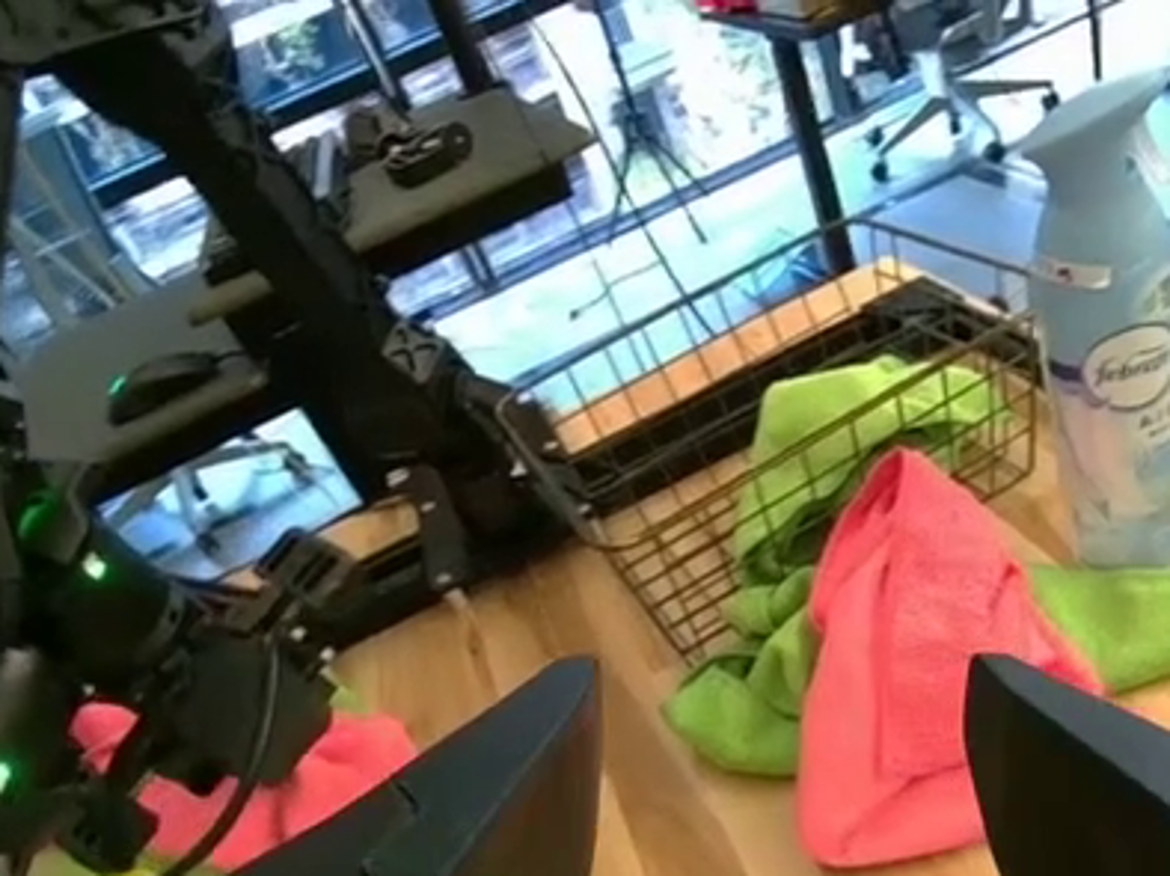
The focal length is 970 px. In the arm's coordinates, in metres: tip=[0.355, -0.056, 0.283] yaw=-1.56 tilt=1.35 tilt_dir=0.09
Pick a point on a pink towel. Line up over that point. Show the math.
Pink towel: at (922, 604)
Going straight down, the gripper lands: below the image
Offset right in the image ≈ 0.018 m
Offset up in the image ≈ 0.261 m
Image right, in the arm's axes = (cos(yaw), sin(yaw)) = (cos(-1.56), sin(-1.56)) = (0.011, -1.000)
Image up, in the arm's axes = (-sin(yaw), cos(yaw)) = (1.000, 0.011)
Move = offset right · image right + offset up · image up = 0.018 · (0.011, -1.000) + 0.261 · (1.000, 0.011) = (0.261, -0.015) m
Target = tip + move = (0.355, -0.056) + (0.261, -0.015) = (0.616, -0.071) m
Length of the move = √(0.261² + (-0.015)²) = 0.261 m
Already lined up (within 0.02 m)? 0.261 ≥ 0.02, so no
